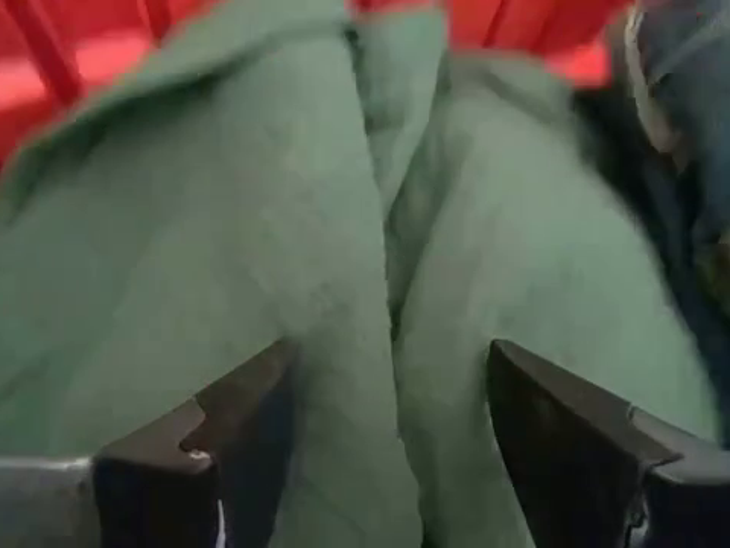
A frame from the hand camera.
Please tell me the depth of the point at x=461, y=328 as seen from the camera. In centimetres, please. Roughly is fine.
11 cm
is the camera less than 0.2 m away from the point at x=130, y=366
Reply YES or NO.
YES
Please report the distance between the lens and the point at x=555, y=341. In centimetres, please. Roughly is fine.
12 cm
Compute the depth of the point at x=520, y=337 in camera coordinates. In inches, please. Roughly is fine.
4 in
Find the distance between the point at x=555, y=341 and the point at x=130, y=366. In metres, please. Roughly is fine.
0.10 m
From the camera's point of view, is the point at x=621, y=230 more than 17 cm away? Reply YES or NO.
NO
